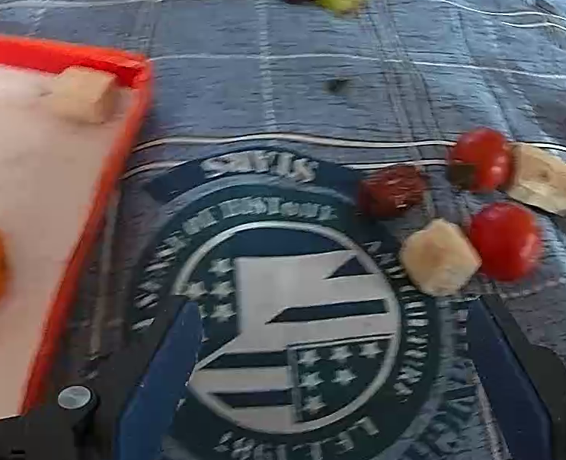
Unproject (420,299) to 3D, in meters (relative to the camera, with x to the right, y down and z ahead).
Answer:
(0.053, 0.028, 0.176)

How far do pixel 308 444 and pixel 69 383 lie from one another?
0.275 feet

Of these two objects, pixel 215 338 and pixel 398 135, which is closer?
pixel 215 338

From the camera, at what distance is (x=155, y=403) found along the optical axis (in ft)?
0.282

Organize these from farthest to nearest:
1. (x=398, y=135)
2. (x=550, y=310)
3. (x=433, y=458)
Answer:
1. (x=398, y=135)
2. (x=550, y=310)
3. (x=433, y=458)

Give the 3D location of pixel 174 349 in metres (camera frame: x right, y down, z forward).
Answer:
(-0.024, 0.026, 0.099)

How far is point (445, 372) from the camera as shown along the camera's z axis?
159 millimetres

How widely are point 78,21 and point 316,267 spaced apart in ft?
0.729

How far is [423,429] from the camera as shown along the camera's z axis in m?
0.147

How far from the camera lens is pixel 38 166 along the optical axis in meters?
0.191

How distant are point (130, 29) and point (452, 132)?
199 mm

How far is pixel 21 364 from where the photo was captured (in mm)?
142

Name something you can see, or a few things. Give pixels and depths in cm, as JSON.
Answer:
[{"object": "red tray", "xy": [90, 213], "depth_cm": 15.1}, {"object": "pale chunk", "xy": [82, 95], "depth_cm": 19.4}, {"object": "dark red fruit", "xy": [392, 192], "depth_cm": 18.5}]

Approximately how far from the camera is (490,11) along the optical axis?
30.3 cm

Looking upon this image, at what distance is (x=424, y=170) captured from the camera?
8.25 inches

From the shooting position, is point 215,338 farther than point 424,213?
No

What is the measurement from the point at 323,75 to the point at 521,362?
19.9 centimetres

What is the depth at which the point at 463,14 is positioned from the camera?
29.4 centimetres
